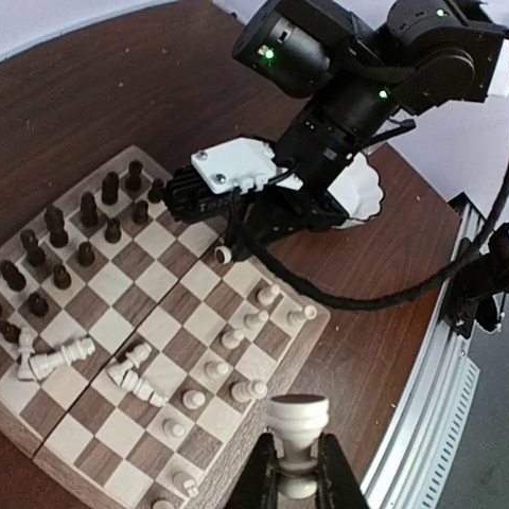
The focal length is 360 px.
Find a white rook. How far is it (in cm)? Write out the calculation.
Pixel: (245, 391)
Opposite edges: (231, 393), (266, 390)
Span in the image = √((266 − 231)² + (393 − 390)²) = 35 px
True span ≈ 3.0 cm
Depth = focal length × true span ÷ span in the image = 360 × 3.0 ÷ 35 = 30.9 cm
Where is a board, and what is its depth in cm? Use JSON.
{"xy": [155, 288], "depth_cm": 30.1}
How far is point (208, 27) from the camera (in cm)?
53.7
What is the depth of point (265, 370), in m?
0.320
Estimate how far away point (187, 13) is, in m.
0.531
